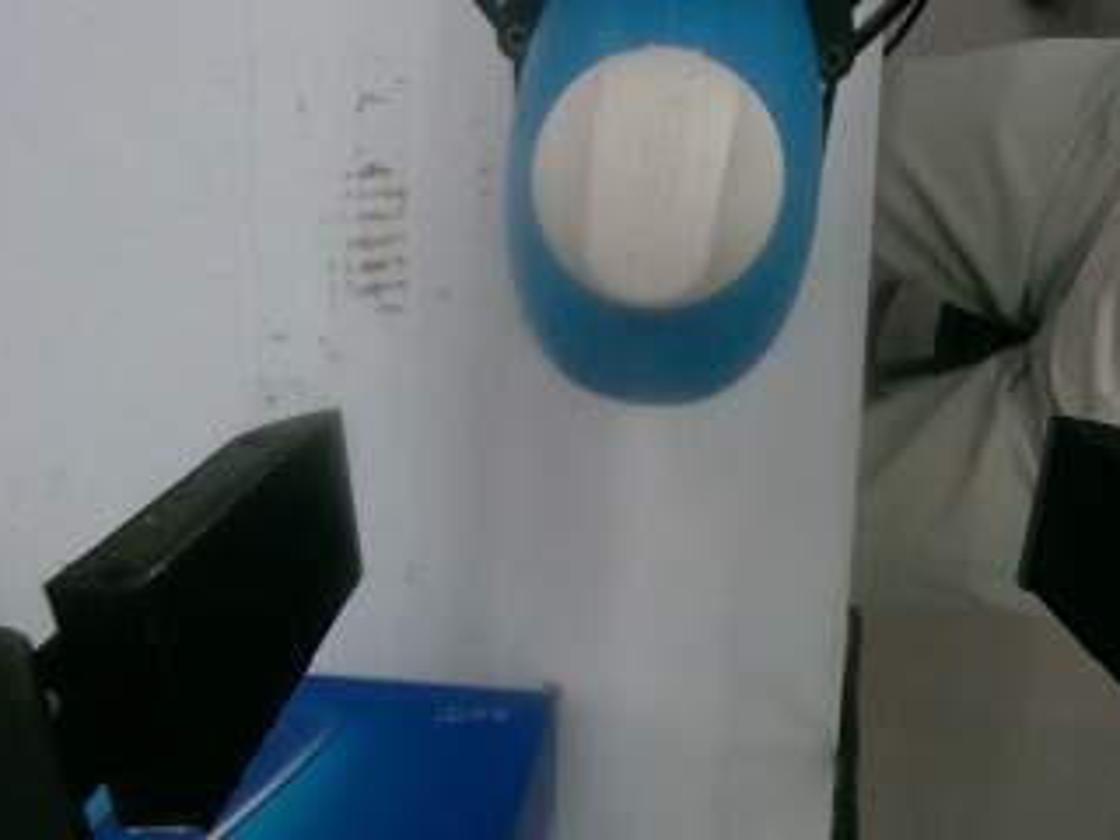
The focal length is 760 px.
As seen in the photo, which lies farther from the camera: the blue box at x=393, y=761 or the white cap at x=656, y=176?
blue box
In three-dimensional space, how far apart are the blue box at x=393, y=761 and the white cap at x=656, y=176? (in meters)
0.306
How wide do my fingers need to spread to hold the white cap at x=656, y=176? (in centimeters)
3.0
